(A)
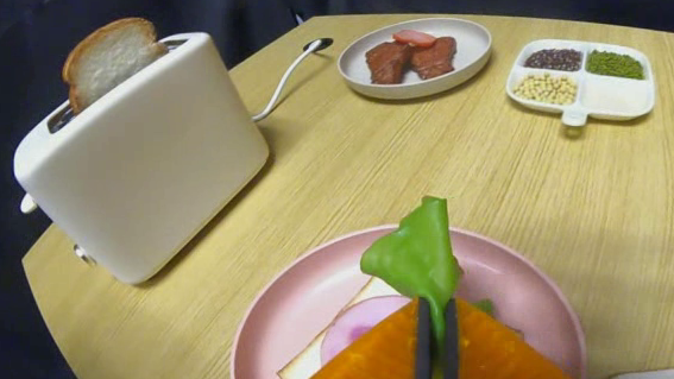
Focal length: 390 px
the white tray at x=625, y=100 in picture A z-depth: 29 centimeters
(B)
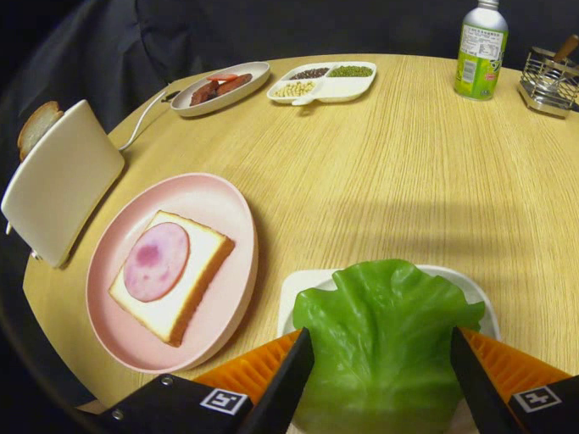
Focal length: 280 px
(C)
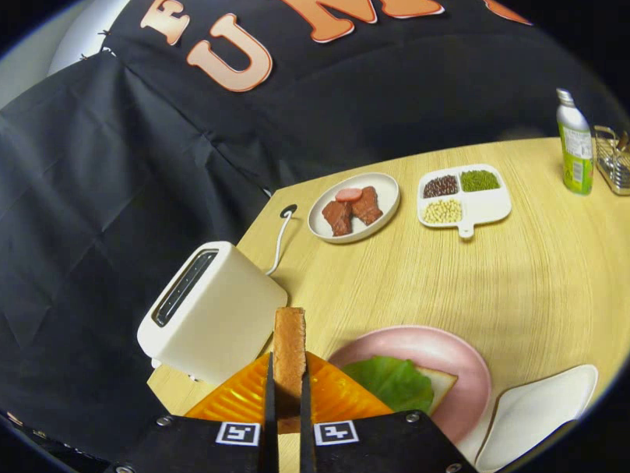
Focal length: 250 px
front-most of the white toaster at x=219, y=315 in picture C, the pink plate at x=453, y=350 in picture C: the pink plate
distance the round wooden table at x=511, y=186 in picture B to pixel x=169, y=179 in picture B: 34 centimeters
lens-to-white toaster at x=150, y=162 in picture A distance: 30 centimeters
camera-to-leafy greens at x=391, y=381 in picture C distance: 21 centimeters
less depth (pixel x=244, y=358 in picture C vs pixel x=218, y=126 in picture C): pixel x=244, y=358 in picture C
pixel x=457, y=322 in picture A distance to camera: 12 centimeters
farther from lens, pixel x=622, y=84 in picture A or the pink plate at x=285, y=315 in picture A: pixel x=622, y=84 in picture A
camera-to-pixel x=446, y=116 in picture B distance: 28 centimeters
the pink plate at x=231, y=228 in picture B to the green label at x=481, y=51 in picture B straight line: 36 centimeters
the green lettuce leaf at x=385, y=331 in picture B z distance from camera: 12 centimeters
